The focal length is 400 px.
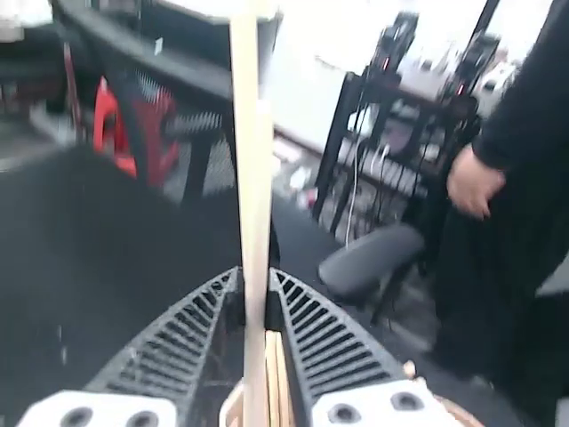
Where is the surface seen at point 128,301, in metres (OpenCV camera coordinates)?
(-0.160, 0.098, 0.429)

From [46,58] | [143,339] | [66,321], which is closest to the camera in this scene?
[143,339]

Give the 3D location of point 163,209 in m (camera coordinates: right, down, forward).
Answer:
(-0.158, 0.002, 0.548)

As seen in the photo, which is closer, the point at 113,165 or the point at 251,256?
the point at 251,256

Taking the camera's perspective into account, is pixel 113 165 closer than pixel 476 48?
Yes

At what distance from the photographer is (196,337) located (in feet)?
0.31

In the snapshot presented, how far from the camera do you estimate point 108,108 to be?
1.38 metres

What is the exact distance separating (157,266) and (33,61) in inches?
53.19

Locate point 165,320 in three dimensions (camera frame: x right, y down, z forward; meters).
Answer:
(-0.028, 0.027, 0.098)

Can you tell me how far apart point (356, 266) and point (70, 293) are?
348mm

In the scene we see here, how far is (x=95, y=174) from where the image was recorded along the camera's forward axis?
580 millimetres

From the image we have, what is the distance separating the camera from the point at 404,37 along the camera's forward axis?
4.109ft

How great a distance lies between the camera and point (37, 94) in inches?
60.22

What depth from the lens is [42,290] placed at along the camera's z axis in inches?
16.56

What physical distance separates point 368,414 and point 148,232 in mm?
473

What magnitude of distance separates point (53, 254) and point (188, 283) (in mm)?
155

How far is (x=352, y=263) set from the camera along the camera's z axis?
0.55m

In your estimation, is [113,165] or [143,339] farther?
[113,165]

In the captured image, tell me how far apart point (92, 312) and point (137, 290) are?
4.9cm

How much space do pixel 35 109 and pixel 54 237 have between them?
4.494ft

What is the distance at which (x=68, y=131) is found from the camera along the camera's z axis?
5.217 ft

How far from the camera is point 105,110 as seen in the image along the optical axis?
1383 millimetres

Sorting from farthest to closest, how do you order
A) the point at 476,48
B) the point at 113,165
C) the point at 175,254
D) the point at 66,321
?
the point at 476,48 > the point at 113,165 > the point at 175,254 > the point at 66,321
